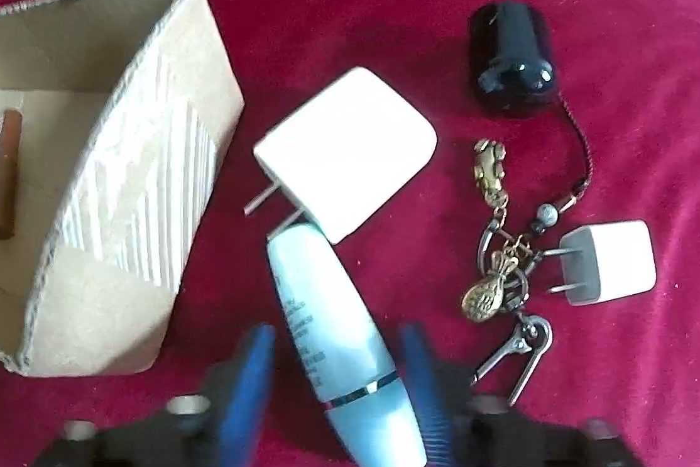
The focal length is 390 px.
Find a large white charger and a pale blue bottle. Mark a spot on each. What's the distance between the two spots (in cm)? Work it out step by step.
Large white charger: pixel (345, 153), depth ≈ 12.4 cm
Pale blue bottle: pixel (320, 291), depth ≈ 11.5 cm
Difference in the image plane ≈ 4.4 cm
Depth difference = 12.4 - 11.5 = 0.9 cm
Distance = √(difference in the image plane² + depth difference²) = √(4.4² + 0.9²) = 4.5 cm
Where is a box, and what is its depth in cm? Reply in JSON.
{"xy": [144, 171], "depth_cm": 9.3}
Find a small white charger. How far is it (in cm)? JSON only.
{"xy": [609, 260], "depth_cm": 10.9}
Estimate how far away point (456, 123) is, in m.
0.149
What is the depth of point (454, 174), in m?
0.144
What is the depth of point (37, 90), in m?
0.161
